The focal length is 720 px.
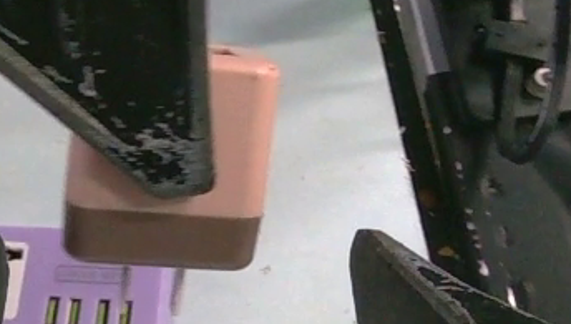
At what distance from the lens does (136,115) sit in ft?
0.415

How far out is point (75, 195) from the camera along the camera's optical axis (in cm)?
13.6

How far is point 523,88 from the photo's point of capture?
346 millimetres

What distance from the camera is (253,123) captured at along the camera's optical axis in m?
0.142

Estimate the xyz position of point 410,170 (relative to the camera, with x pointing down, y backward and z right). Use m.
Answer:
(0.004, -0.345, 0.057)

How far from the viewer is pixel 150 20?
12.0 centimetres

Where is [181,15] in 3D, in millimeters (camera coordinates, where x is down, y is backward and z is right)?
(-25, -121, -18)

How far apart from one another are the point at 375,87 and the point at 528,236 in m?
0.099

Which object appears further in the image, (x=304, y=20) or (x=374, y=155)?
(x=304, y=20)

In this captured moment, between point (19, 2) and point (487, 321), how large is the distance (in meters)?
0.086

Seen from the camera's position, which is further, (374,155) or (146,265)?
(374,155)

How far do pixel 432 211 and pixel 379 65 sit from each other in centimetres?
8.0

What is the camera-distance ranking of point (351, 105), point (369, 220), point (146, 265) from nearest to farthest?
point (146, 265)
point (369, 220)
point (351, 105)

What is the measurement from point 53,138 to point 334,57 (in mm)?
149

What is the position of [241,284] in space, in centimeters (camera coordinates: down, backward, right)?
(5.5, -32.2, -2.1)

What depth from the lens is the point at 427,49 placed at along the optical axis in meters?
0.369

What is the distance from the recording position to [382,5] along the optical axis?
0.382 metres

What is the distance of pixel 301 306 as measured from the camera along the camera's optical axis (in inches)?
12.52

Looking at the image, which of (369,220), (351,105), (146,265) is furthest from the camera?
(351,105)

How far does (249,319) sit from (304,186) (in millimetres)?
68

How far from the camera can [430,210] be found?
0.338m

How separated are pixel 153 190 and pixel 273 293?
19.4cm
